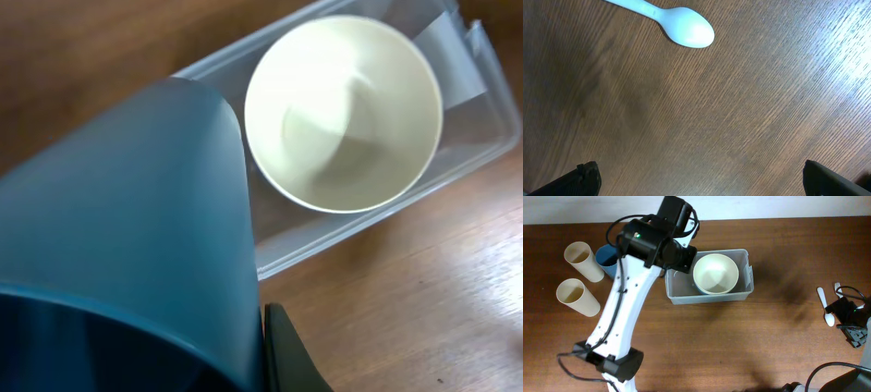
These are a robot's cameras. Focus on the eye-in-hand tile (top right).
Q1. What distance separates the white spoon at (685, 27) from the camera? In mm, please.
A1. 191 millimetres

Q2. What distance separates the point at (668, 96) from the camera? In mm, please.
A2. 222 millimetres

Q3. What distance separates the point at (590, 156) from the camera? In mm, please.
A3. 258 millimetres

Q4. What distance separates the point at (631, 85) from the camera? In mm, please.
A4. 223 millimetres

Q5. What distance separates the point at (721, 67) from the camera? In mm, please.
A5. 207 millimetres

